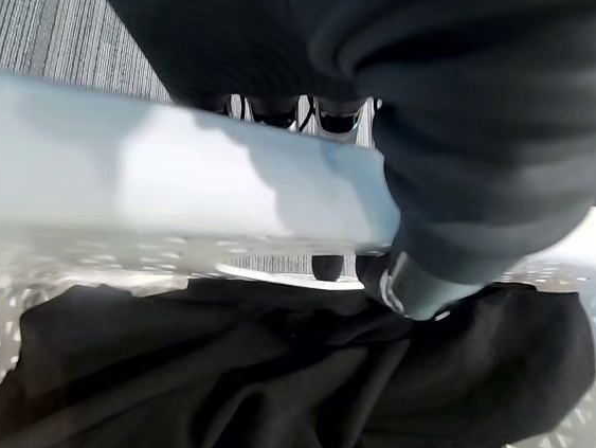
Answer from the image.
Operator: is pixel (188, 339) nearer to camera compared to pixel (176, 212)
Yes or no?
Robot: no
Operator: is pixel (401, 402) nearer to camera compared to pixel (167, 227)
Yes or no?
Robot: no
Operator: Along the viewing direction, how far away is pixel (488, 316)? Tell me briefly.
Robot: The distance between the lens and pixel (488, 316) is 159 millimetres.
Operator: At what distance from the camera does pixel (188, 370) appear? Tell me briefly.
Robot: The depth of pixel (188, 370) is 142 millimetres.
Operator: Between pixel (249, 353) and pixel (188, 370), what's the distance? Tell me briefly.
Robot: The distance separating pixel (249, 353) and pixel (188, 370) is roughly 26 millimetres.
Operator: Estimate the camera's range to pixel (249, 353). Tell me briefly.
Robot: From the lens, pixel (249, 353) is about 153 millimetres away.
